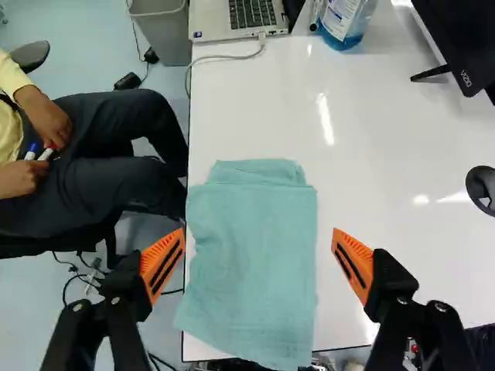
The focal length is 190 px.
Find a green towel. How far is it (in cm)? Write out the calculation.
Location: (259, 247)
Opposite edges: (241, 358), (258, 159)
Size in the image = sqrt((258 - 241)^2 + (358 - 159)^2) = 200 px
Physical size: about 27.2 cm
Depth = focal length * physical size / size in the image = 190 * 27.2 / 200 = 25.8 cm
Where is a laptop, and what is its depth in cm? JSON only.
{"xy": [247, 17], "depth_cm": 41.5}
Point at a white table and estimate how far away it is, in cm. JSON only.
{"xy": [387, 185], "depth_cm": 30.0}
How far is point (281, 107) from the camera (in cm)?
35.3
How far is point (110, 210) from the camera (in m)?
0.536
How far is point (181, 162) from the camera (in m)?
0.896
